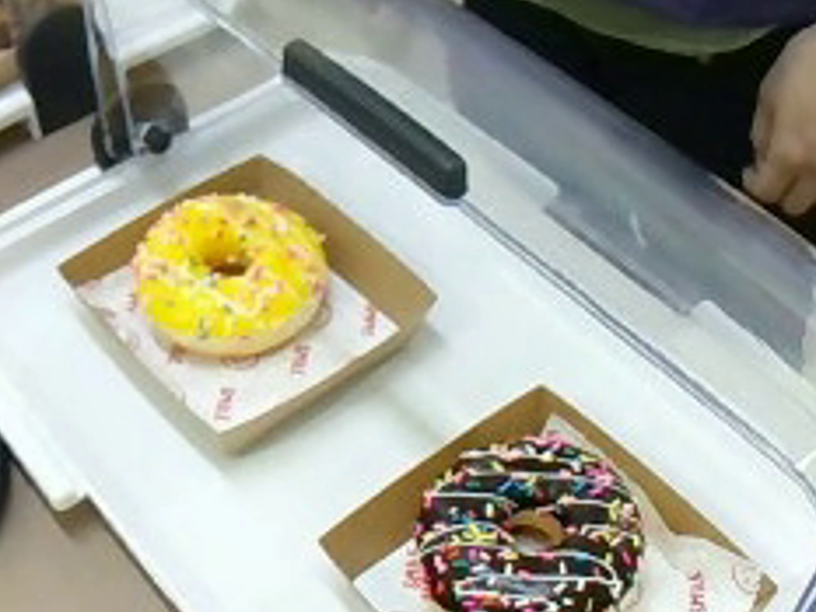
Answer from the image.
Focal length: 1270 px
**Question:** Is the crumb-topped donut @ (236, 274)'s width under 20 cm?
**Answer:** Yes.

**Question:** I want to know how far the chocolate donut @ (530, 526) is from the camera.
**Answer:** Roughly 49.7 cm.

**Question:** How much distance lies between the small brown cardboard tray @ (236, 396) and the chocolate donut @ (530, 526), point to point?
**Answer:** Roughly 16.0 cm.

**Question:** camera to the small brown cardboard tray @ (236, 396) distance pls
**Answer:** Roughly 58.8 cm.

**Question:** How far into the scene is the crumb-topped donut @ (236, 274), counting from the camera?
**Answer:** Roughly 61.5 cm.

